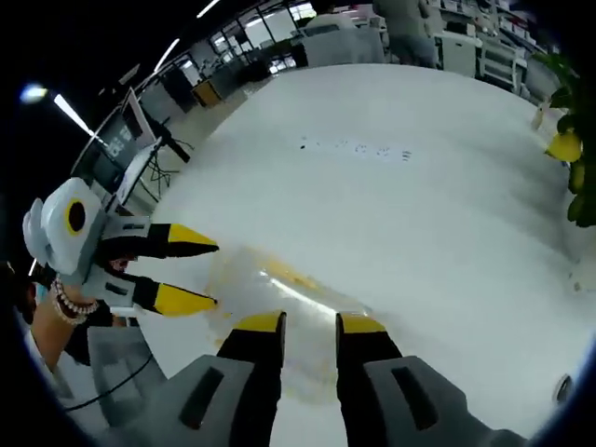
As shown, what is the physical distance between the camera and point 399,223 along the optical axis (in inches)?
9.72

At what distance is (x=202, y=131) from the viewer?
3.00 meters

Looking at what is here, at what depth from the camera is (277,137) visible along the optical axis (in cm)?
45.5

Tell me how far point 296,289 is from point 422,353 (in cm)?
18.3

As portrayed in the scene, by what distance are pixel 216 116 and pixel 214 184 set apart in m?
3.78

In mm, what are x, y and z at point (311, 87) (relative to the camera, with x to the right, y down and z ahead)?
(22, -501, 577)

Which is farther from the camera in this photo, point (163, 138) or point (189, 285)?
point (163, 138)

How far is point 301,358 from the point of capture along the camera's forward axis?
206 mm

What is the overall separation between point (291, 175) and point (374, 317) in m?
0.28

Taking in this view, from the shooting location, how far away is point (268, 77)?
3584mm

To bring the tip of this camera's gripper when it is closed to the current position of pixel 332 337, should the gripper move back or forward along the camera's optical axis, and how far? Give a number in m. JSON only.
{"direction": "forward", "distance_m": 0.081}

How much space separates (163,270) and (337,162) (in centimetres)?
46.2

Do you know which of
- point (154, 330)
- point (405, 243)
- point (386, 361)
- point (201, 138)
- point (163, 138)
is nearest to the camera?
point (386, 361)

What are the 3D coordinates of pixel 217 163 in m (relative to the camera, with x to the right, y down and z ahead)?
(-0.252, -0.183, 0.506)

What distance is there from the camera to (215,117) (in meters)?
3.20

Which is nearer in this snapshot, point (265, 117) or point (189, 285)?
point (189, 285)

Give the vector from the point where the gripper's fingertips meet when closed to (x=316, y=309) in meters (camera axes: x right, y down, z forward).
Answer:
(0.002, 0.049, 0.106)

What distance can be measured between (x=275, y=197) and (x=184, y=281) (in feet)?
0.83

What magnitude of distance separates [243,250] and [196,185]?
1.040 feet

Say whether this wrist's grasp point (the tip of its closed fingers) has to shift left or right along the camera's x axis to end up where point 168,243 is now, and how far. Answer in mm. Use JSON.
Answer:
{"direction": "left", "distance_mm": 132}

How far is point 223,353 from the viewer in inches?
2.49

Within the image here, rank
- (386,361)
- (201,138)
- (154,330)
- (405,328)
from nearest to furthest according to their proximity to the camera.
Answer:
(386,361)
(405,328)
(154,330)
(201,138)

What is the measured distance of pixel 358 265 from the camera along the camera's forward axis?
0.24 m

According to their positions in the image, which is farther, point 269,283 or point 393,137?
point 393,137

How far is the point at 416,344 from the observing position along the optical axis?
6.64 inches

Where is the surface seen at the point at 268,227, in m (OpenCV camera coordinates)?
(-0.060, 0.001, 0.322)

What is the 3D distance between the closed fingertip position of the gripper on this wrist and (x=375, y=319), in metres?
0.12
